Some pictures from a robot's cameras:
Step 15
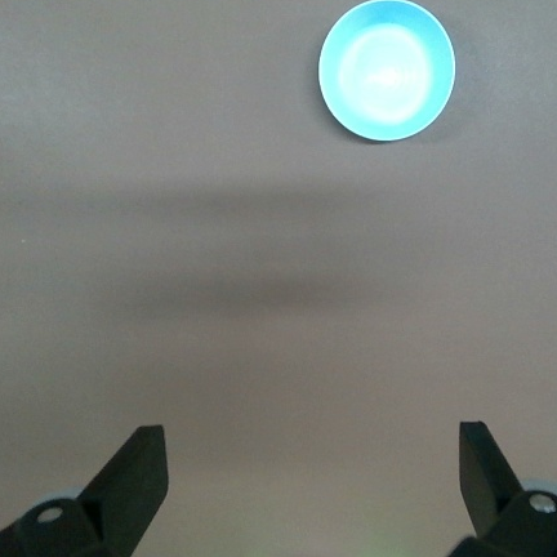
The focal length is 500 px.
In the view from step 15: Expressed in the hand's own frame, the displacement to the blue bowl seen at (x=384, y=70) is 5.1cm to the right, 19.6cm up and 34.0cm forward.
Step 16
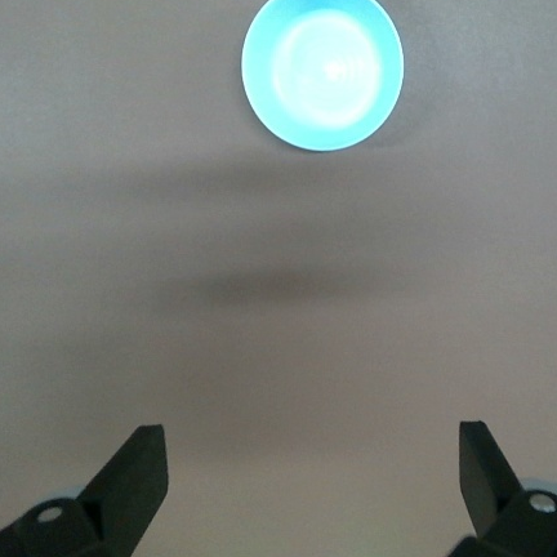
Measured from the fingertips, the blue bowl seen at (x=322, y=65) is 32.5cm away.
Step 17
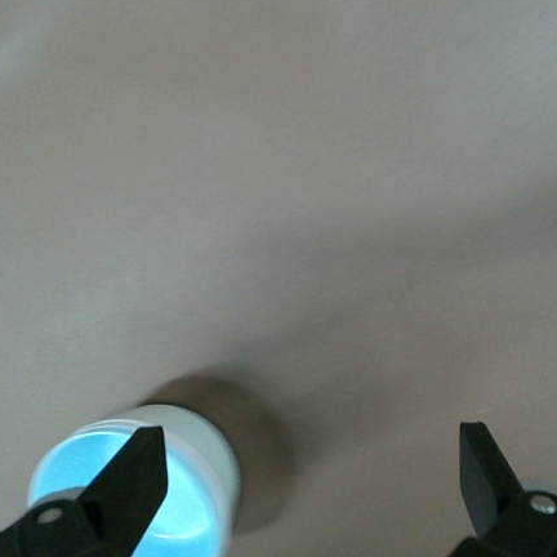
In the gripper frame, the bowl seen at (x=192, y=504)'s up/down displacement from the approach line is 9.6cm down.
